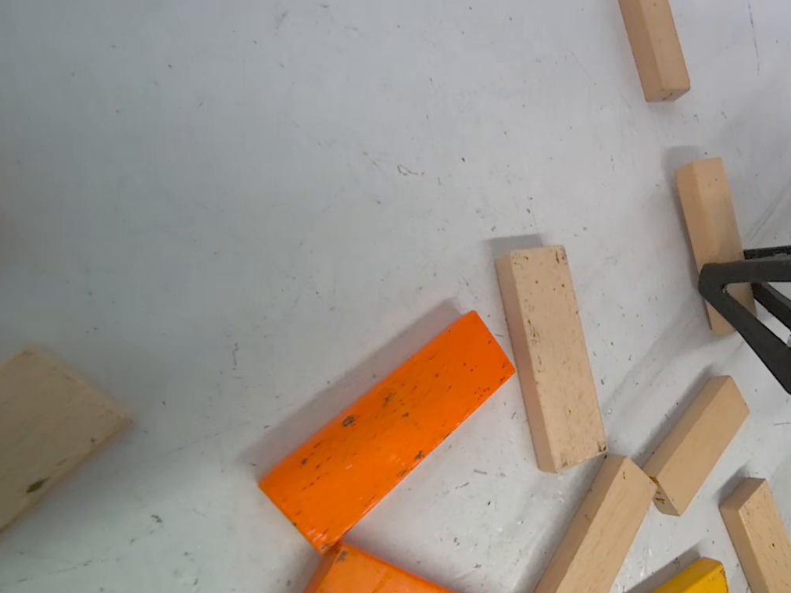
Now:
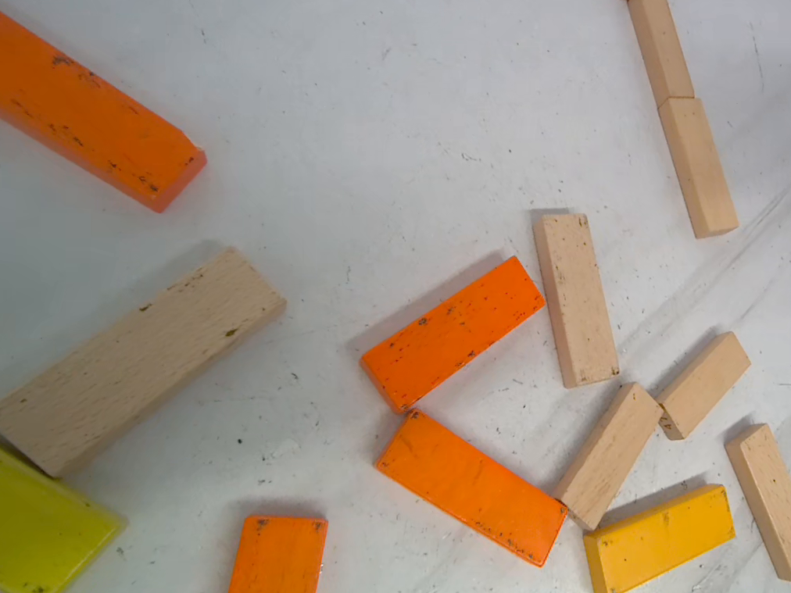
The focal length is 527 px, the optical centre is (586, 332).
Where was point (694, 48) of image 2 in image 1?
[686, 20]
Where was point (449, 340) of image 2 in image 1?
[387, 441]
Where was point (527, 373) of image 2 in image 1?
[491, 459]
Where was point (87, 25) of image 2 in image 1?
out of view
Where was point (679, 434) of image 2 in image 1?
[674, 510]
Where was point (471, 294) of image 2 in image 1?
[417, 372]
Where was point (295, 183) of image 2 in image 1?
[144, 224]
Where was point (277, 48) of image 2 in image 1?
[101, 10]
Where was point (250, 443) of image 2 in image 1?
out of view
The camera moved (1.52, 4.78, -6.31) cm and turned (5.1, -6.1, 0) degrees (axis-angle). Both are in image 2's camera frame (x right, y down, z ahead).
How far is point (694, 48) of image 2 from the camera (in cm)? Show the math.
Same point in image 1: (686, 20)
Lens distortion: small, but non-square pixels can throw off triangulation
Estimated depth ≈ 39.2 cm
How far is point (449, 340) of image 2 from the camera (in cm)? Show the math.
Same point in image 1: (387, 441)
Lens distortion: small
Corrected for the turn = (387, 441) rotated by (-5.1, 6.1, 0) degrees = (445, 486)
Shift in y = 486 - 340 = 146 px
Pixels from centre = 486 - 332 = 154 px
Depth = (focal length * move down - pixels from centre * move ahead) / shift = (527 * 4.78 - 154 * (-6.31)) / 146 = (2519.06 - (-971.74)) / 146 = 3490.8 / 146 = 23.9 cm
